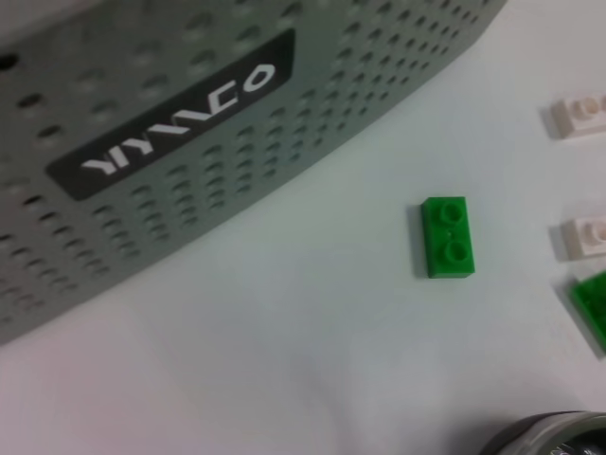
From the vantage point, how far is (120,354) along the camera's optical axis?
0.217 meters

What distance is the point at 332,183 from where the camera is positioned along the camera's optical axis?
0.246 metres

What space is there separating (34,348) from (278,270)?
0.095 meters

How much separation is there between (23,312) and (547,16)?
10.40 inches

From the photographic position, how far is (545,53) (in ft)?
0.906

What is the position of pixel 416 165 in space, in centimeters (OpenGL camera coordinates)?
(5.2, 2.9, -25.2)

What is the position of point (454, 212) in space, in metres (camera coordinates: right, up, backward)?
(0.064, 0.008, -0.236)

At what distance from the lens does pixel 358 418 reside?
22.0 centimetres

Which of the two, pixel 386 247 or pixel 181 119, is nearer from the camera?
pixel 181 119

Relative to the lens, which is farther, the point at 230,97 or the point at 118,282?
the point at 118,282

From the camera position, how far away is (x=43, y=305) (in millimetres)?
177

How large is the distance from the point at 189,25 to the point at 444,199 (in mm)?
160

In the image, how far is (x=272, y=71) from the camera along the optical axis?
0.134 meters

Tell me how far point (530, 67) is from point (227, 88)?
0.646 feet

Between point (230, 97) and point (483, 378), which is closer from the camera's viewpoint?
point (230, 97)

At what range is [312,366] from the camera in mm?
223

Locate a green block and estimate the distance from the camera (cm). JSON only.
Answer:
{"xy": [445, 236], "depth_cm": 23.3}

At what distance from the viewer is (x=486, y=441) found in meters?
0.222
